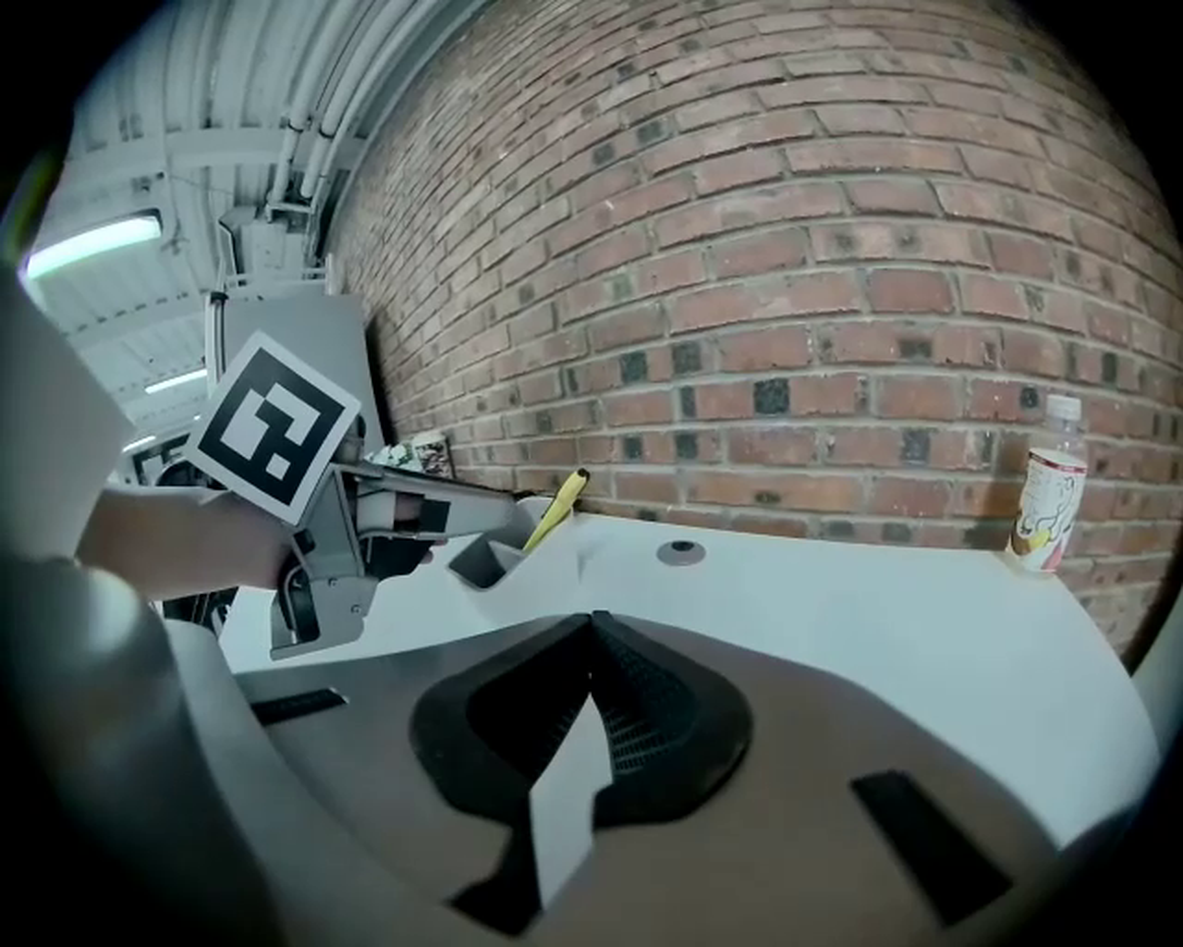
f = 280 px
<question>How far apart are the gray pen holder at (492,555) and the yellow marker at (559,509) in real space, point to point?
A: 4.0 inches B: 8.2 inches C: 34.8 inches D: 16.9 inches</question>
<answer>A</answer>
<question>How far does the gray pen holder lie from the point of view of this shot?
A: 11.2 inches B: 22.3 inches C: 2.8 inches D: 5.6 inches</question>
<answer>A</answer>
